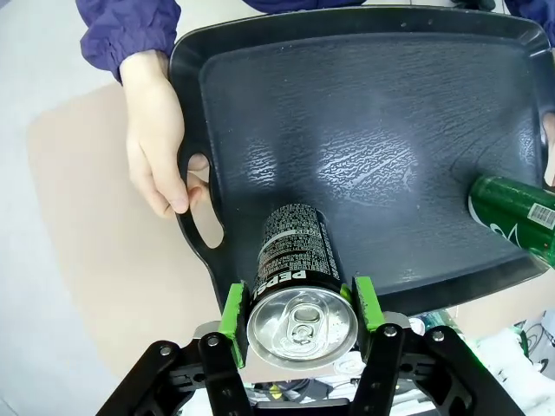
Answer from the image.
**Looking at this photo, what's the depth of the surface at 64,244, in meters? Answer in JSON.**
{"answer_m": 0.503}

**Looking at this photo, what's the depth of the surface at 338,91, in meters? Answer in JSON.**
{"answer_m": 0.261}

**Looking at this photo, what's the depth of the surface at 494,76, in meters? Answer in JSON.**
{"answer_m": 0.246}

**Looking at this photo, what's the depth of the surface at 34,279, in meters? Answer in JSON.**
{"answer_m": 0.581}

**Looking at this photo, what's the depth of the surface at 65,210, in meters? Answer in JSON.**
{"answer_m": 0.483}

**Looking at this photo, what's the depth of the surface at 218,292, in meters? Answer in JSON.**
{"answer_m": 0.290}

